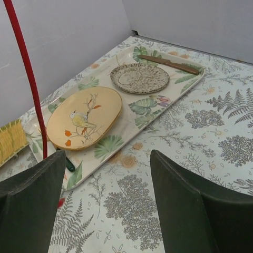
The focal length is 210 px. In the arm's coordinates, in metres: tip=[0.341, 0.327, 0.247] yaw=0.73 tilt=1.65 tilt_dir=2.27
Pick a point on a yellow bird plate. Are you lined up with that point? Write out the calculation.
Yellow bird plate: at (84, 117)
Where the gripper would land, going straight down: (162, 244)
Offset right in the image ≈ -0.142 m
Offset up in the image ≈ 0.300 m
Image right, in the arm's axes = (cos(yaw), sin(yaw)) = (cos(0.73), sin(0.73)) = (0.745, 0.667)
Image up, in the arm's axes = (-sin(yaw), cos(yaw)) = (-0.667, 0.745)
Move = offset right × image right + offset up × image up = -0.142 × (0.745, 0.667) + 0.300 × (-0.667, 0.745) = (-0.306, 0.129) m
Goal = tip + move = (0.341, 0.327) + (-0.306, 0.129) = (0.035, 0.456) m
Length of the move = √((-0.306)² + 0.129²) = 0.332 m
Lined up (within 0.02 m)? 0.332 ≥ 0.02, so no
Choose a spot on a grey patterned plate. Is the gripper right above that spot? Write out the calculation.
Grey patterned plate: at (140, 78)
Where the gripper would land, going straight down: (162, 244)
Offset right in the image ≈ 0.014 m, after correcting for the viewing angle (in raw pixels, the point is left of the landing spot)
Offset up in the image ≈ 0.395 m
Image right, in the arm's axes = (cos(yaw), sin(yaw)) = (cos(0.73), sin(0.73)) = (0.745, 0.667)
Image up, in the arm's axes = (-sin(yaw), cos(yaw)) = (-0.667, 0.745)
Move = offset right × image right + offset up × image up = 0.014 × (0.745, 0.667) + 0.395 × (-0.667, 0.745) = (-0.253, 0.304) m
Goal = tip + move = (0.341, 0.327) + (-0.253, 0.304) = (0.088, 0.631) m
Length of the move = √((-0.253)² + 0.304²) = 0.396 m
Lined up (within 0.02 m)? 0.396 ≥ 0.02, so no
